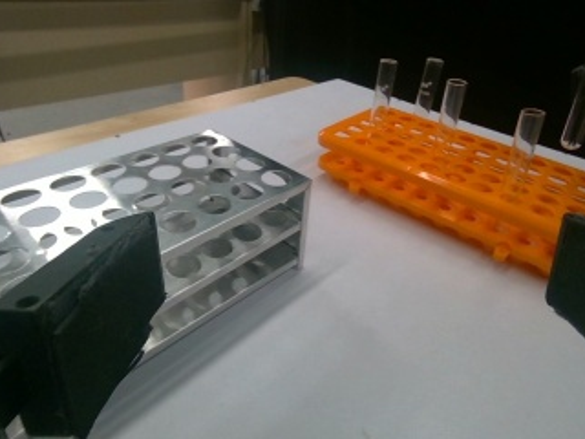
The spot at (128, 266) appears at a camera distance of 7.6 centimetres.
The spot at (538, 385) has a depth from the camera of 22.1 centimetres.
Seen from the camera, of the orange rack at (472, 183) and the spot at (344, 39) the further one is the spot at (344, 39).
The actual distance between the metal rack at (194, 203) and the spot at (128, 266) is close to 14.5 centimetres.
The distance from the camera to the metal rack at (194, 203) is 21.9 centimetres.
